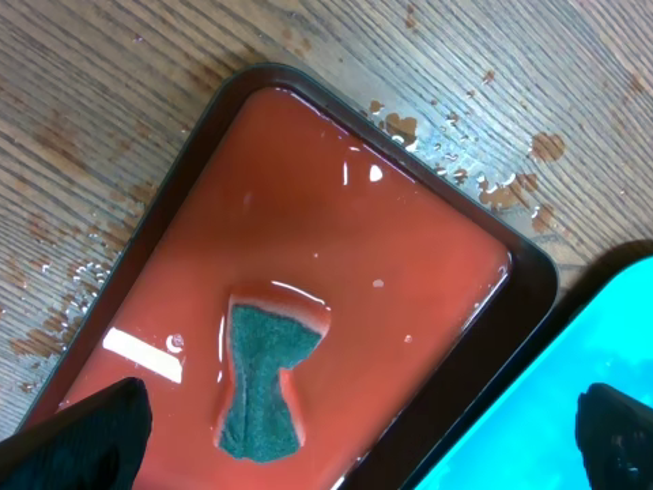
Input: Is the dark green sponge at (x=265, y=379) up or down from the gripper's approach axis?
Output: Go down.
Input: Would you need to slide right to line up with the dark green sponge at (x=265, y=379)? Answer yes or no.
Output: No
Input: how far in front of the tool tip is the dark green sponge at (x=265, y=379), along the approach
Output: Something like 4.1 in.
